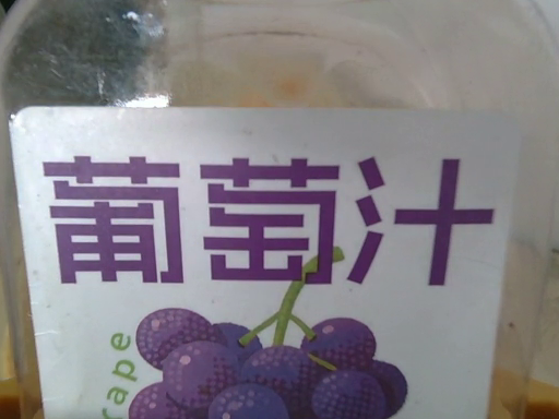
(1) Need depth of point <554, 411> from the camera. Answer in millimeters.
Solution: 68
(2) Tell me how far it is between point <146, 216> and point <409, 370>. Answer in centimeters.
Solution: 4.1
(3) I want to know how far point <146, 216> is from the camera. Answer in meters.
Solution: 0.056
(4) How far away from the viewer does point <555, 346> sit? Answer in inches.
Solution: 19.6
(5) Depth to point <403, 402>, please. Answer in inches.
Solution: 2.3
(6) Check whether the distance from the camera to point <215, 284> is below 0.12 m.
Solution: yes
